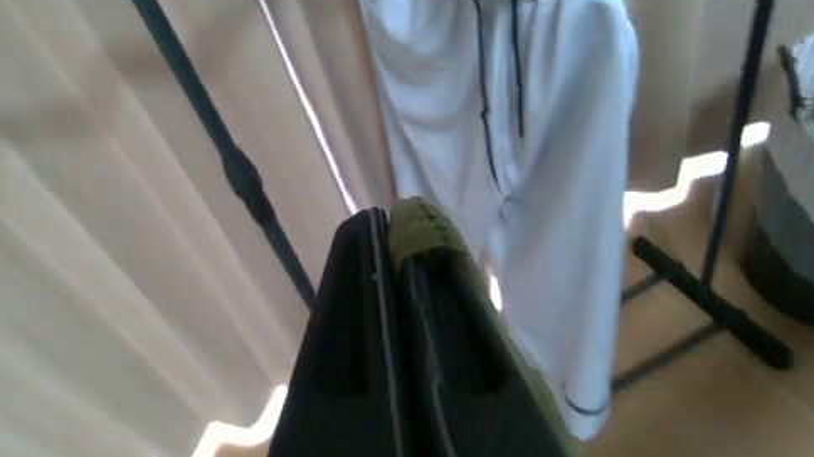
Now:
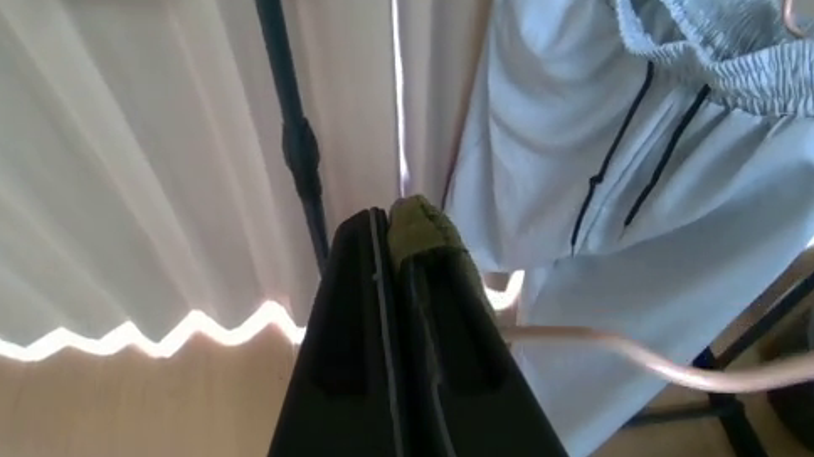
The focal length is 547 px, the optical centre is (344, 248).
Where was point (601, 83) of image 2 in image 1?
[458, 40]
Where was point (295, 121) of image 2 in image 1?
[230, 153]
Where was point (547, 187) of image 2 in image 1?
[464, 152]
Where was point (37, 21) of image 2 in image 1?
out of view
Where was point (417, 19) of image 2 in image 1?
[308, 67]
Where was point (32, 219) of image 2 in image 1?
[31, 369]
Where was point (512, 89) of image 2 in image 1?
[405, 87]
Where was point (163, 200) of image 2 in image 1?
[148, 308]
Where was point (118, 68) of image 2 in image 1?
[74, 191]
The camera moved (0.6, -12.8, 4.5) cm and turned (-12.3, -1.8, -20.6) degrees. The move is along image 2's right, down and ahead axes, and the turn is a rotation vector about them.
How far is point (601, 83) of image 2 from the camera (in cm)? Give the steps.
In image 1: (458, 40)
Lens distortion: small
With the camera's turn undone = (458, 40) rotated by (12.3, 1.8, 20.6) degrees = (585, -43)
Parallax in y = -43 - 83 = -126 px
Pixels from centre = -43 - 248 = -291 px
Depth = (focal length · move down - pixels from centre · move ahead) / parallax = (547 · (-12.8) - (-291) · 4.5) / (-126) = (-7001.6 - (-1309.5)) / (-126) = -5692.1 / (-126) = 45.2 cm
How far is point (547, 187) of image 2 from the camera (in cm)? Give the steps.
In image 1: (464, 152)
Lens distortion: small
With the camera's turn undone = (464, 152) rotated by (12.3, 1.8, 20.6) degrees = (538, 82)
Parallax in y = 82 - 187 = -105 px
Pixels from centre = 82 - 248 = -166 px
Depth = (focal length · move down - pixels from centre · move ahead) / parallax = (547 · (-12.8) - (-166) · 4.5) / (-105) = (-7001.6 - (-747)) / (-105) = -6254.6 / (-105) = 59.6 cm
